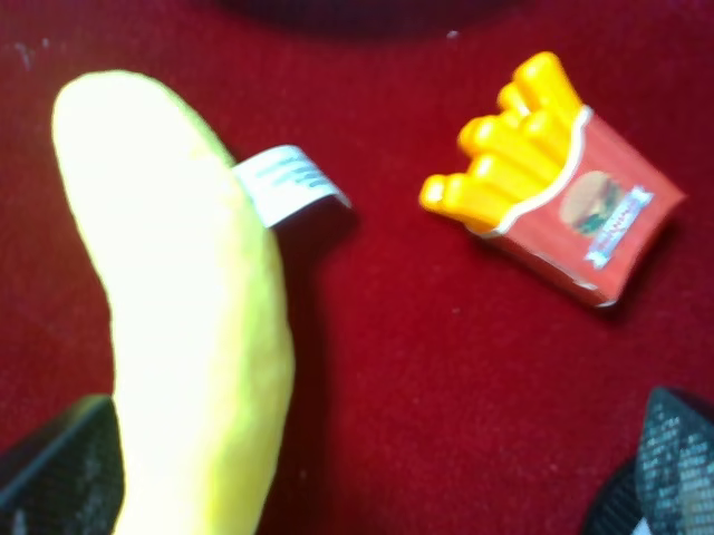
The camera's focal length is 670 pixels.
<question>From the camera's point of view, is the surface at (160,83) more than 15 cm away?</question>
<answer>Yes.</answer>
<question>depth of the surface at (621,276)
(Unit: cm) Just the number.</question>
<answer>18.7</answer>
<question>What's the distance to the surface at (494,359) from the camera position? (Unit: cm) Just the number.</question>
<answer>21.1</answer>
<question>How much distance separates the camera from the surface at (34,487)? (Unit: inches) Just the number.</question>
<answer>3.7</answer>
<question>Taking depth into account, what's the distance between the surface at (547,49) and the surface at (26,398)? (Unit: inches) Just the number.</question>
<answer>7.8</answer>
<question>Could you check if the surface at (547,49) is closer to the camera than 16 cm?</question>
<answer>No.</answer>
